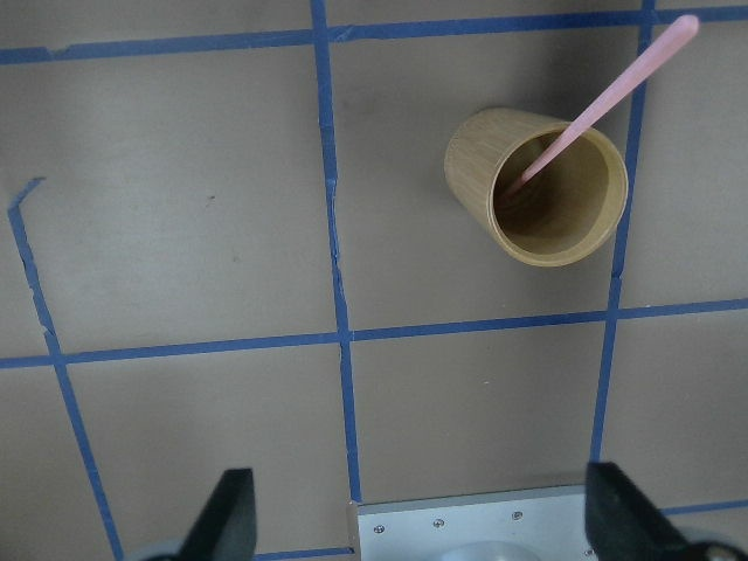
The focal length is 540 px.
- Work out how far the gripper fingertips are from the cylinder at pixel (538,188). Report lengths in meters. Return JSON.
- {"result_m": 0.300}
